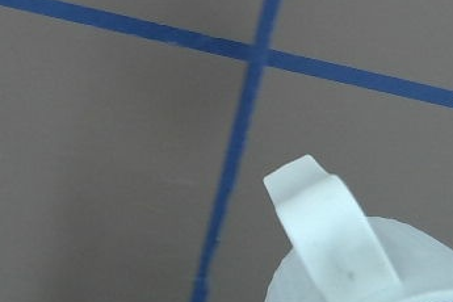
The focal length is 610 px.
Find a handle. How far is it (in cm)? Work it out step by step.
Pixel: (339, 250)
Opposite edges: (296, 249), (362, 212)
Span in pixels = √((362 − 296)² + (249 − 212)²) = 76 px
True span ≈ 2.0 cm
Distance = focal length × true span ÷ span in pixels = 610 × 2.0 ÷ 76 = 16.1 cm
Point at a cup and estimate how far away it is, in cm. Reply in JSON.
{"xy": [356, 271], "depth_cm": 14.7}
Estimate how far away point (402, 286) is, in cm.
14.9
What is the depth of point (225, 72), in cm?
35.4
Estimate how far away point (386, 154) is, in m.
0.364
